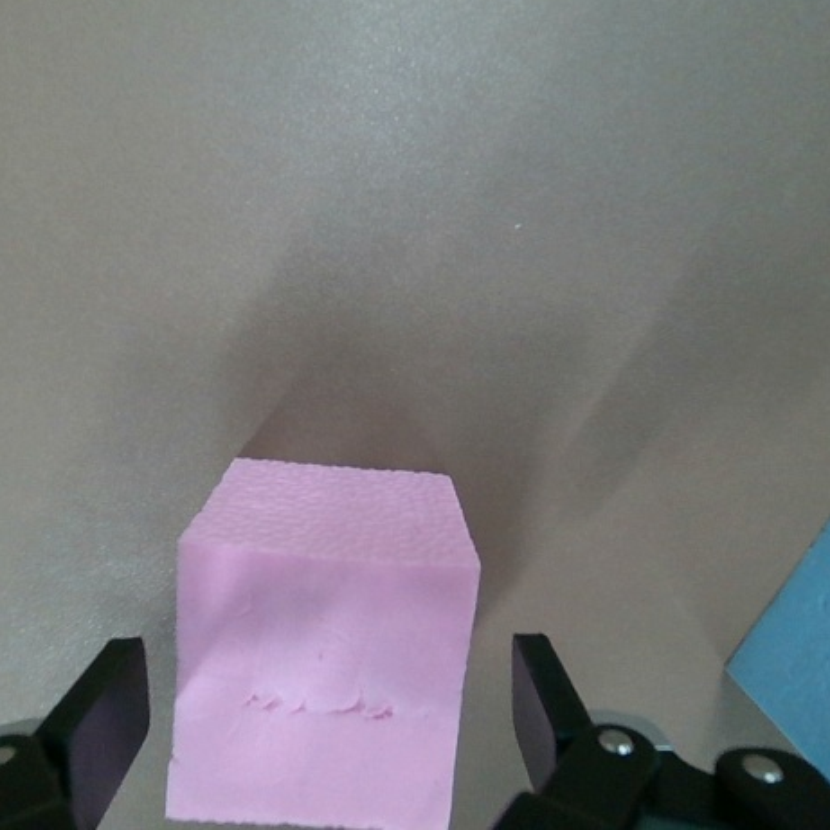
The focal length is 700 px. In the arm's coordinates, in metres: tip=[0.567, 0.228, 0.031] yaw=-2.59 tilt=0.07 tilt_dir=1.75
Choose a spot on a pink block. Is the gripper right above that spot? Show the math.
Pink block: at (326, 658)
Going straight down, the gripper lands at: (329, 654)
Gap right in the picture ≈ 0.002 m
Gap up in the picture ≈ 0.012 m
Picture right, in the arm's axes = (cos(yaw), sin(yaw)) = (cos(-2.59), sin(-2.59)) = (-0.852, -0.524)
Picture up, in the arm's axes = (-sin(yaw), cos(yaw)) = (0.524, -0.852)
Move = gap right × picture right + gap up × picture up = 0.002 × (-0.852, -0.524) + 0.012 × (0.524, -0.852) = (0.005, -0.011) m
New position = tip + move = (0.567, 0.228) + (0.005, -0.011) = (0.572, 0.217) m
Distance to move = √(0.005² + (-0.011)²) = 0.012 m
Lined up (within 0.02 m)? 0.012 < 0.02, so yes
